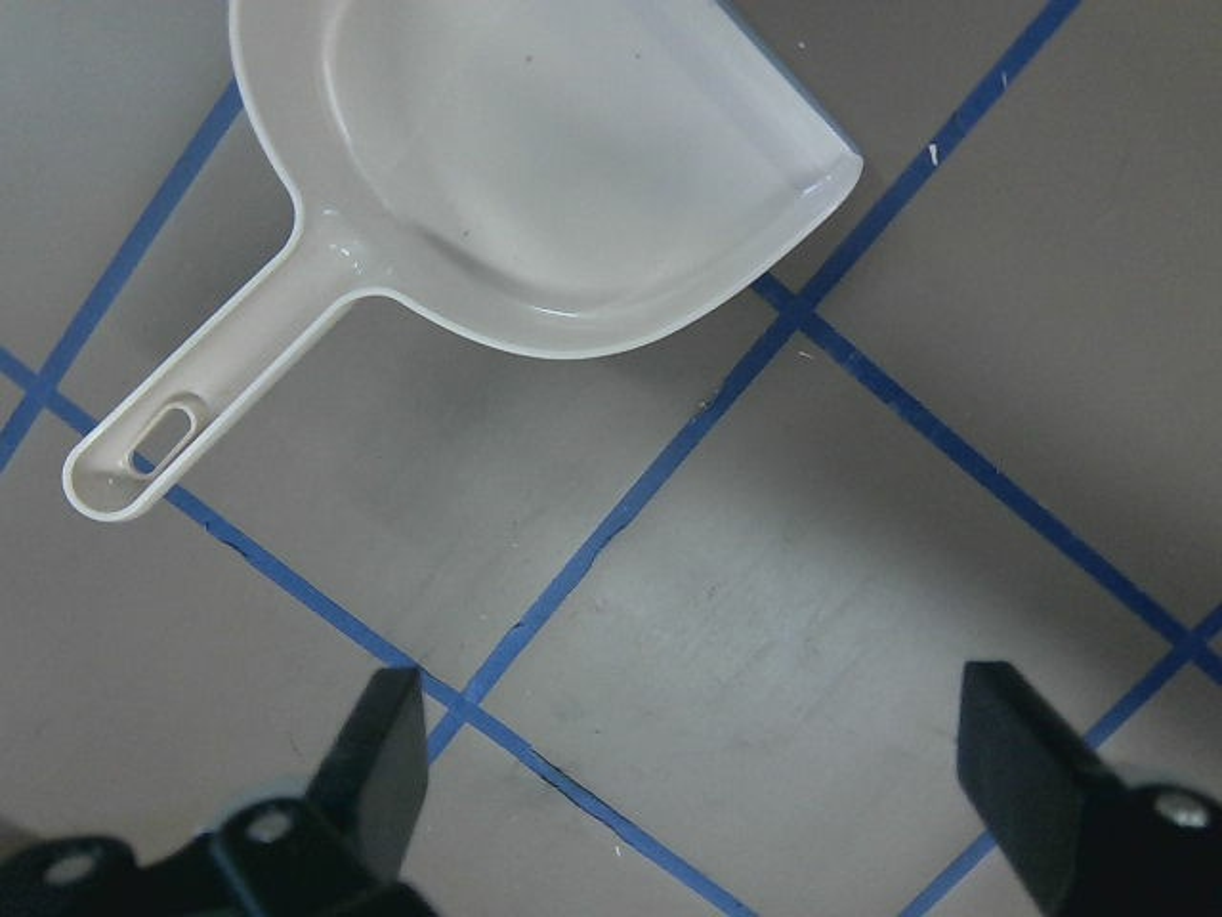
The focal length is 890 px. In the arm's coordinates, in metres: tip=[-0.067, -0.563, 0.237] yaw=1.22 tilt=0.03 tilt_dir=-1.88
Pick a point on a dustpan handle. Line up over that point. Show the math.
Dustpan handle: pixel (260, 333)
Spot straight below the gripper: (682, 435)
Error right in the picture ≈ -0.151 m
Error up in the picture ≈ 0.050 m
Picture right, in the arm's axes = (cos(yaw), sin(yaw)) = (cos(1.22), sin(1.22)) = (0.344, 0.939)
Picture up, in the arm's axes = (-sin(yaw), cos(yaw)) = (-0.939, 0.344)
Move = error right * picture right + error up * picture up = -0.151 * (0.344, 0.939) + 0.050 * (-0.939, 0.344) = (-0.099, -0.125) m
Target = tip + move = (-0.067, -0.563) + (-0.099, -0.125) = (-0.166, -0.688) m
Distance to move = sqrt((-0.099)^2 + (-0.125)^2) = 0.159 m
Already lined up (within 0.02 m)? 0.159 >= 0.02, so no
